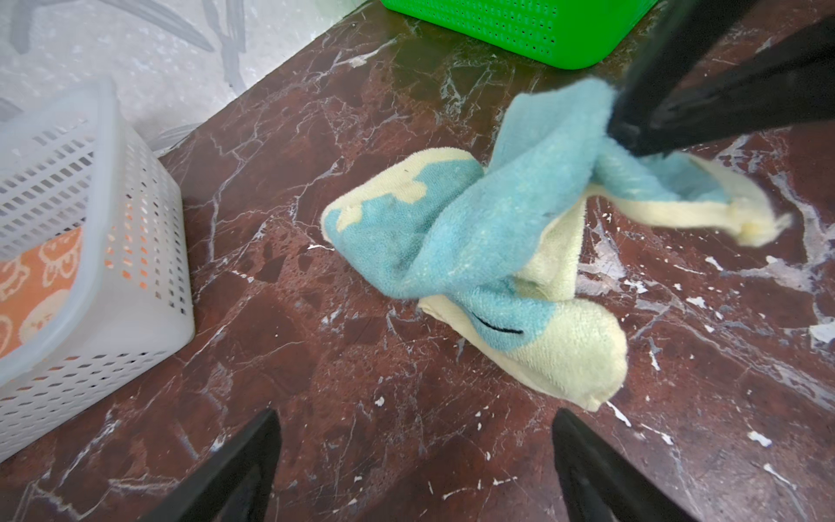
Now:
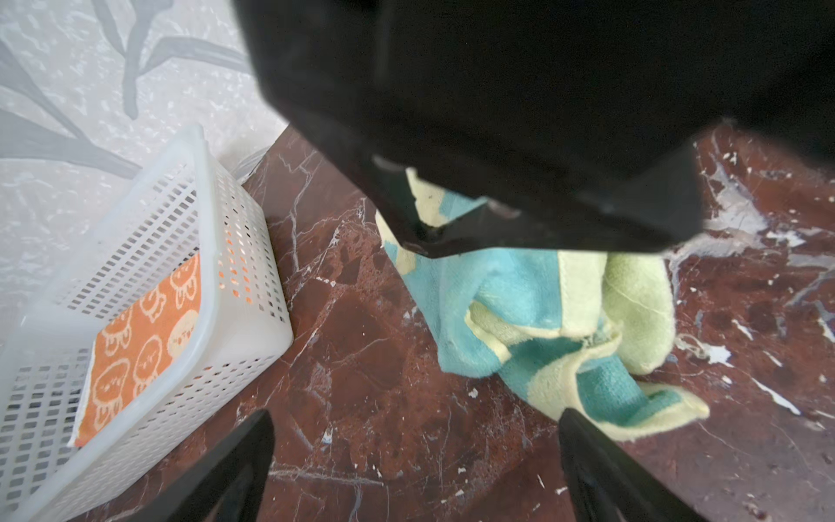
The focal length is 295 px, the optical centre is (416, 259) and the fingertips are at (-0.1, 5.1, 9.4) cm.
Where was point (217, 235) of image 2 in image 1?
[112, 207]
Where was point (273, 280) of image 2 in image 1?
[179, 267]
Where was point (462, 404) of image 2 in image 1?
[368, 412]
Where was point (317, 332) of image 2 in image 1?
[224, 329]
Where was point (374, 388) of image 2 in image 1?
[279, 393]
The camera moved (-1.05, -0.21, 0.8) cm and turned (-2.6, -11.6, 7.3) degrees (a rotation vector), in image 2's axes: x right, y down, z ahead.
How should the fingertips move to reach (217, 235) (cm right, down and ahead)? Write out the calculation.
Same point in image 1: (112, 207)
Lens distortion: small
Corrected for the turn = (112, 207) rotated by (2.6, 11.6, -7.3) degrees = (210, 232)
Parallax in x = 210 - 217 = -7 px, too small to triangulate
Depth by eye ≈ 20.6 cm
Right of the camera = (x - centre x) · depth / focal length = (217 - 416) · 20.6 / 295 = -13.9 cm
Down from the camera = (y - centre y) · depth / focal length = (235 - 259) · 20.6 / 295 = -1.7 cm
From the fingertips = (right, down, depth) - fingertips = (-13.9, -1.7, 20.6) - (-0.1, 5.1, 9.4) = (-13.8, -6.8, 11.2) cm
Between the fingers? no
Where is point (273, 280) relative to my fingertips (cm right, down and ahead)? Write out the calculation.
Same point in image 1: (179, 267)
Lens distortion: small
Corrected for the turn = (179, 267) rotated by (2.6, 11.6, -7.3) degrees = (266, 276)
Parallax in x = 266 - 273 = -7 px, too small to triangulate
Depth by eye ≈ 29.0 cm
Right of the camera = (x - centre x) · depth / focal length = (273 - 416) · 29.0 / 295 = -14.1 cm
Down from the camera = (y - centre y) · depth / focal length = (280 - 259) · 29.0 / 295 = 2.1 cm
From the fingertips = (right, down, depth) - fingertips = (-14.1, 2.1, 29.0) - (-0.1, 5.1, 9.4) = (-14.0, -3.0, 19.6) cm
Between the fingers? no
